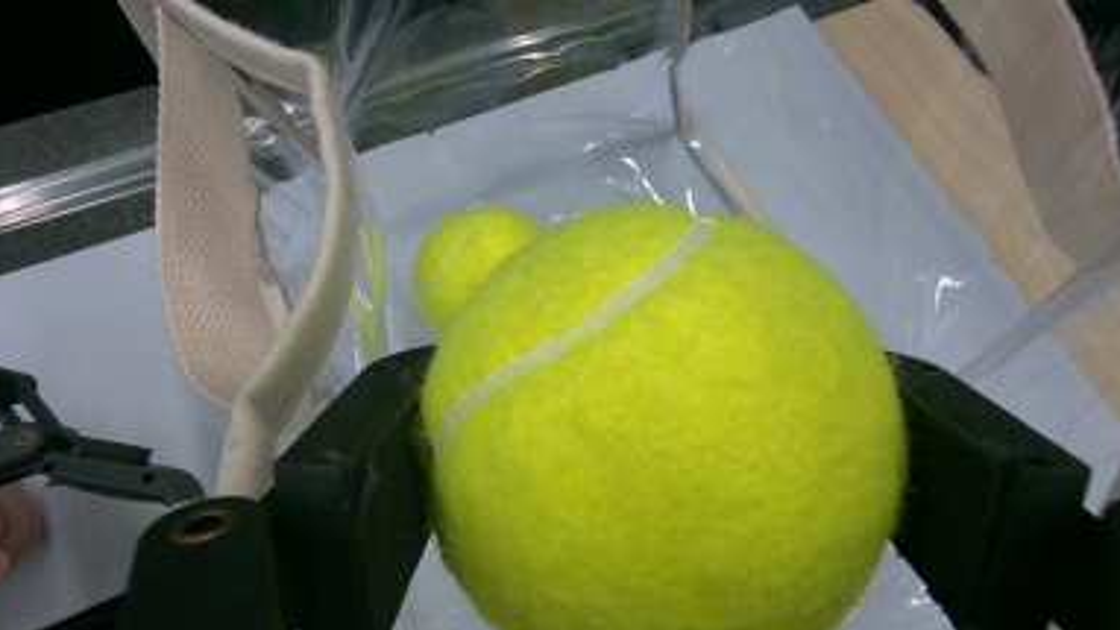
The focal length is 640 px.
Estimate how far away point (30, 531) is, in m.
0.256
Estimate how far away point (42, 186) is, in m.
1.106
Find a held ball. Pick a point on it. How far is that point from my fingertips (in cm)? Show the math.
Where the fingertips would meet: pixel (644, 388), depth ≈ 11.2 cm
Held ball: pixel (664, 441), depth ≈ 6.6 cm
Ahead = object depth - fingertip depth = 6.6 - 11.2 = -4.6 cm
Right of the fingertips ≈ -0.2 cm
Down from the fingertips ≈ 0.3 cm
Total distance = sqrt(ahead^2 + right^2 + down^2) = sqrt((-4.6)^2 + (-0.2)^2 + 0.3^2) = 4.6 cm
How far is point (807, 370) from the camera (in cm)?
7.1
